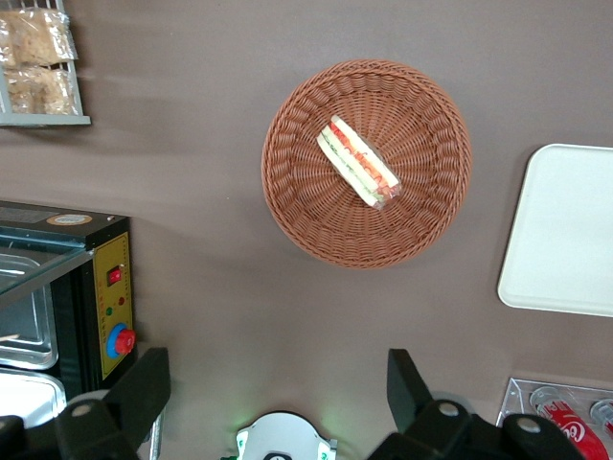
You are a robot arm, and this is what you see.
Query: From this photo, how wide is the sandwich?
Result: roughly 0.051 m
Query: I'm curious how wide the basket is.
Result: roughly 0.289 m
Query: Quick one: the sandwich or the tray, which is farther out from the camera?
Result: the tray
